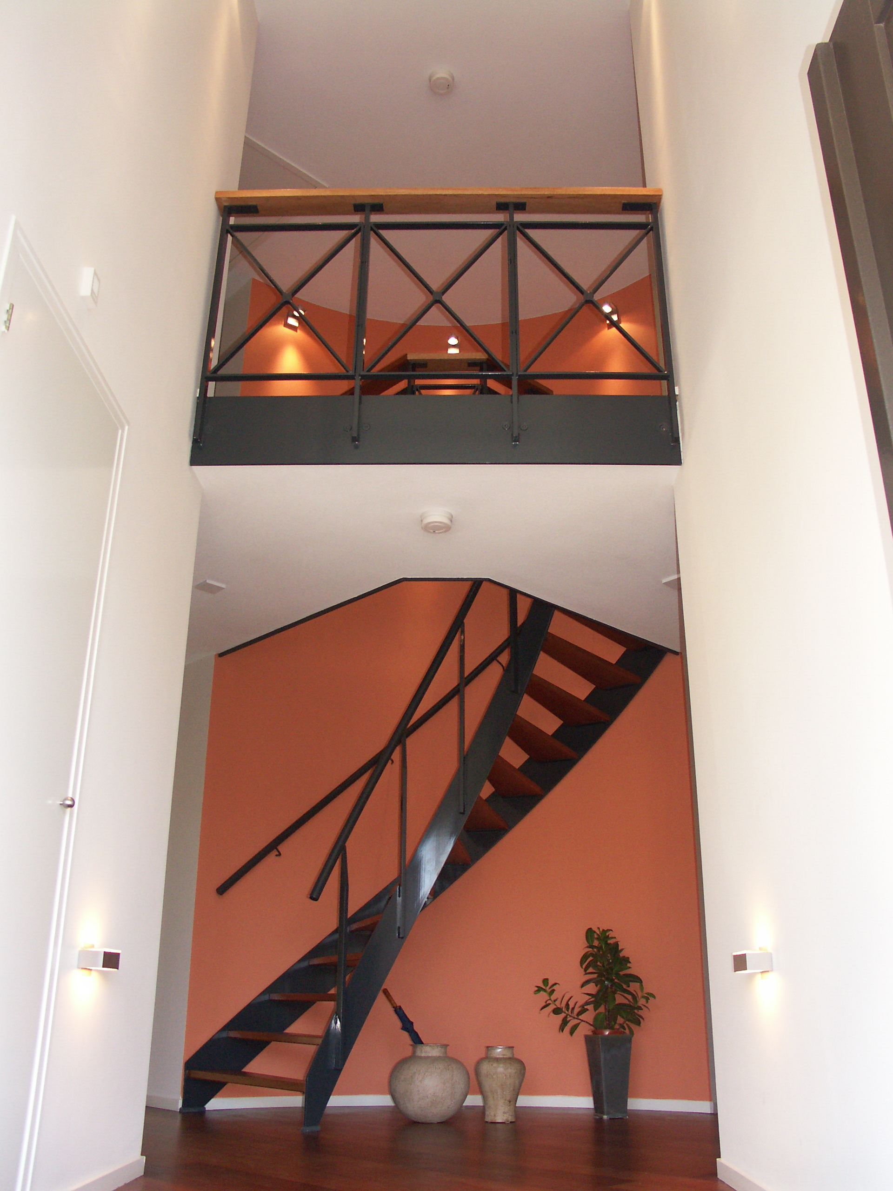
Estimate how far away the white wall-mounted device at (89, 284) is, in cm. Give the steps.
Edges: (93, 267), (88, 307)
Physical size ≈ 11.6 cm
Apparent size = √((93 - 88)² + (307 - 267)²) = 40 px
Focal length ≈ 960 px
Distance from the camera = focal length · physical size / apparent size = 960 · 11.6 / 40 = 278.4 cm
